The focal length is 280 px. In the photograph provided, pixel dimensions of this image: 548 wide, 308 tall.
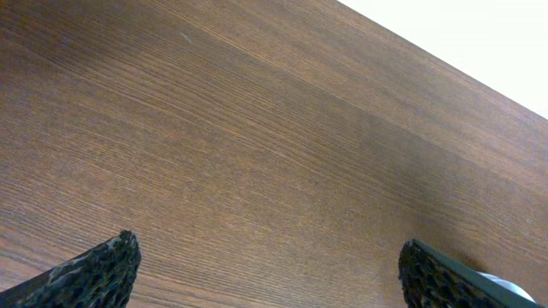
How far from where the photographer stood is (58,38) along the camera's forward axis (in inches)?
10.29

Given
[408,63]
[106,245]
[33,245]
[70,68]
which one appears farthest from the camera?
[408,63]

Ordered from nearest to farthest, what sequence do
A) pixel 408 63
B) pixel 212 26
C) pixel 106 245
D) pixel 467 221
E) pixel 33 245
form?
pixel 106 245 → pixel 33 245 → pixel 212 26 → pixel 467 221 → pixel 408 63

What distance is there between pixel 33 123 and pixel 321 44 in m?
0.319

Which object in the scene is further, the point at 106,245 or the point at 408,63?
the point at 408,63

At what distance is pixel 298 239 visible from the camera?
285 millimetres

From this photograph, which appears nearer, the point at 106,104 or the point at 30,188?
the point at 30,188

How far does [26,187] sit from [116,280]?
0.211 m

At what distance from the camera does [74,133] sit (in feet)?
0.803

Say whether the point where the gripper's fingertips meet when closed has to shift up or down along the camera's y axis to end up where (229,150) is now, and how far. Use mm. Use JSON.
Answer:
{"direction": "up", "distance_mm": 38}

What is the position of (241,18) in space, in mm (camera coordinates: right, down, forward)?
(-40, -164, 333)

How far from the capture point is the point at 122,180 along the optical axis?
248mm

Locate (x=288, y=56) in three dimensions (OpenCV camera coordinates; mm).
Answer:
(18, -120, 340)

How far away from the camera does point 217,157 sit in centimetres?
28.0

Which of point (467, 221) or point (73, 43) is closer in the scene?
point (73, 43)

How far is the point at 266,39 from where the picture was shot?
1.106 feet

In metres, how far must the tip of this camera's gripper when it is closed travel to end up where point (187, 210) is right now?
0.183

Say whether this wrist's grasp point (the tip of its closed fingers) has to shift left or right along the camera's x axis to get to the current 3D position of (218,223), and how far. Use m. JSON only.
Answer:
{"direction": "left", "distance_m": 0.052}

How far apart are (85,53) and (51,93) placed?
5.0cm

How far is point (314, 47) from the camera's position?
0.357 metres

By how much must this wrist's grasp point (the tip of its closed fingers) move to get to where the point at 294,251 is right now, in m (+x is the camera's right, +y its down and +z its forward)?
(0.022, 0.064, 0.185)

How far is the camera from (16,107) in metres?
0.236

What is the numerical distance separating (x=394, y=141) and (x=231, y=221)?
0.230m

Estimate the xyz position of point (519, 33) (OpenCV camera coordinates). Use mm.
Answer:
(325, -161, 366)

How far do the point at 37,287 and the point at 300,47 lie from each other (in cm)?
34.3

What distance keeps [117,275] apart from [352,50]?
37.6 centimetres

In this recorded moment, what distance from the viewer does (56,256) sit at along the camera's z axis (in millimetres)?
219
